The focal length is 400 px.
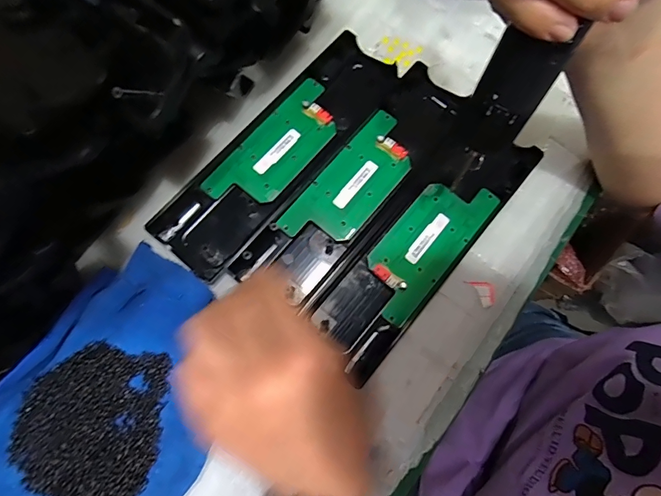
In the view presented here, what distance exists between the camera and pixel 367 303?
31.6 cm

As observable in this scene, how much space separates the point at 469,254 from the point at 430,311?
59 millimetres

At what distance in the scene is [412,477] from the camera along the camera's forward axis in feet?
0.972

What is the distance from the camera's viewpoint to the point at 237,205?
1.103 feet

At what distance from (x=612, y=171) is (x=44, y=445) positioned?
46.7cm

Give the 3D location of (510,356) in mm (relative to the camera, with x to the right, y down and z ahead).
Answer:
(209, 126, 465)

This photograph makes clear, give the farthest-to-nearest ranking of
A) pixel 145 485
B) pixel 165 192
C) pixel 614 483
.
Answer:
1. pixel 165 192
2. pixel 145 485
3. pixel 614 483

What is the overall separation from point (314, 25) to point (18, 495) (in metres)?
0.444

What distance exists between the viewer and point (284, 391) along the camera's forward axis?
18.8 cm

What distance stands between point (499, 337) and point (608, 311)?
90.9cm

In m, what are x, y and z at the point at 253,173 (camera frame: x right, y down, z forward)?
(-0.065, -0.062, 0.334)

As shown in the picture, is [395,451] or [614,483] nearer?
[614,483]

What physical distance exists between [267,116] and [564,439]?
33.2 centimetres

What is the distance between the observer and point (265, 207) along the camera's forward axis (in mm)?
333

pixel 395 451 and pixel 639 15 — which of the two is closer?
pixel 639 15

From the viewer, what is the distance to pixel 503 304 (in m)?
0.327

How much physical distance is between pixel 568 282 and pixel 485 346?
702 mm

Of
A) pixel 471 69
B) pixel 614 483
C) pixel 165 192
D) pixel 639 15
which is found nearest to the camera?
pixel 639 15

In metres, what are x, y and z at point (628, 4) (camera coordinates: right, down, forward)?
(0.120, -0.098, 0.161)

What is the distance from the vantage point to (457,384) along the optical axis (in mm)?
312

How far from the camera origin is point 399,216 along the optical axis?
1.120ft

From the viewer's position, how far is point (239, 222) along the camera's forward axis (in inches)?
13.18

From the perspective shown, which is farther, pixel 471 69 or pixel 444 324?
pixel 471 69
